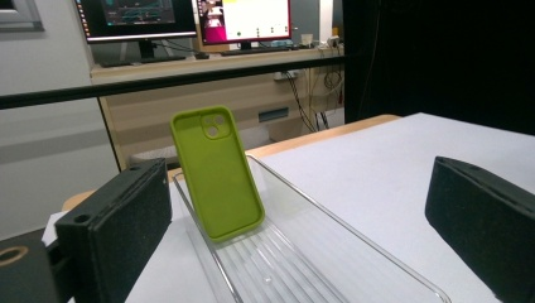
Quick check: width of the phone case? Tell me briefly.

Looks like 7.6 cm.

How long is the phone case at its longest point? Tell me briefly.

Looks like 15.1 cm.

I'm trying to figure out if the tray or the phone case is closer to the camera. Which? Tell me briefly.

The tray, it seems.

Can you measure the phone case at (217, 172) to the tray at (353, 241)? Tell me briefly.

About 17.7 cm, straight-line.

